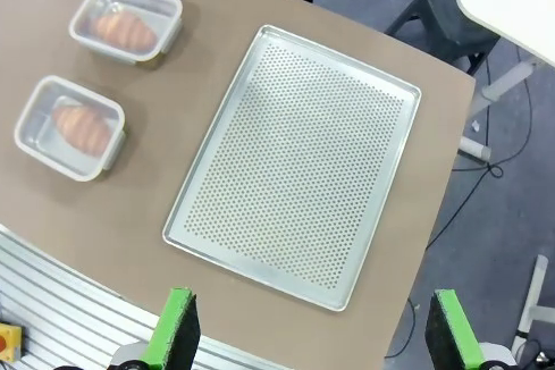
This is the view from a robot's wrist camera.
I'm wondering whether the perforated metal tray @ (299, 162) is less wide than 20 cm. True or false?
Answer:
False
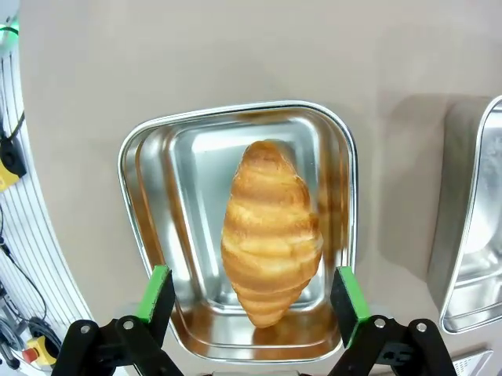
I'm wondering whether the bread @ (271, 230) is less wide than 9 cm. True or false?
Answer:
True
